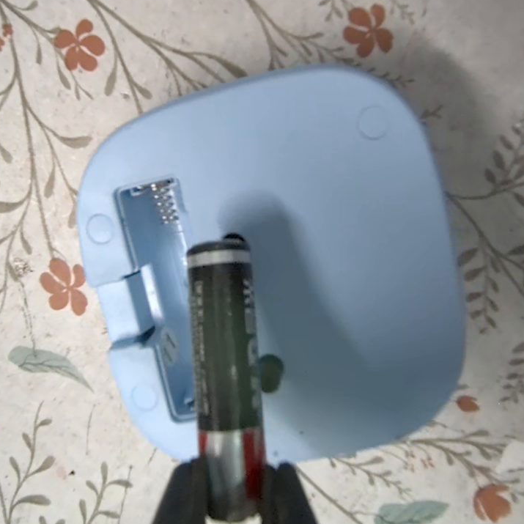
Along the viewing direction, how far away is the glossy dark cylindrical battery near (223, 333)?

Somewhere near 3.6 inches.

